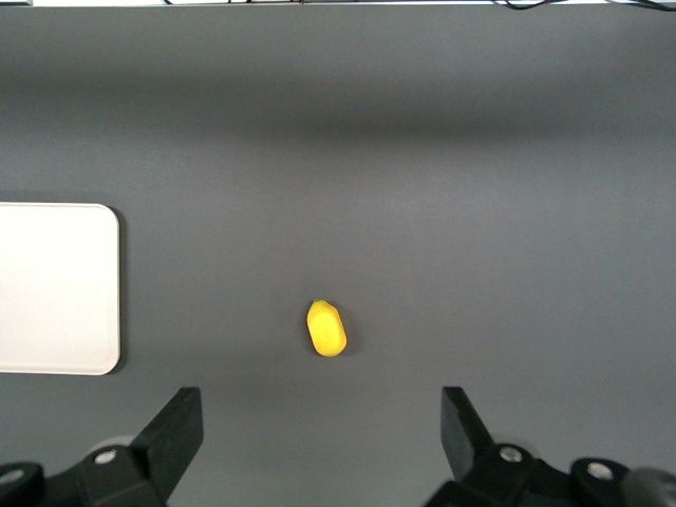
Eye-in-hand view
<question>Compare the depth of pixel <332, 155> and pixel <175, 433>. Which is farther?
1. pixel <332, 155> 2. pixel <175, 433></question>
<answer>1</answer>
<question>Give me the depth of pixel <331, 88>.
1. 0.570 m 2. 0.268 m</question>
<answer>1</answer>
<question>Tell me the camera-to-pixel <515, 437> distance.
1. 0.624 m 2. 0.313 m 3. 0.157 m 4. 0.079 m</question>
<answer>1</answer>
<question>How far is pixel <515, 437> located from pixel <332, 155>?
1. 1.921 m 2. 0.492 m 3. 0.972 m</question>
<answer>2</answer>
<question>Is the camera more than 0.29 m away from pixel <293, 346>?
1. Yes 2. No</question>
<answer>1</answer>
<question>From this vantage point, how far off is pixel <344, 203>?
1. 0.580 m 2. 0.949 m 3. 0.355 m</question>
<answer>1</answer>
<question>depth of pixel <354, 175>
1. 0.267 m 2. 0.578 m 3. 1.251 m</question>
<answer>2</answer>
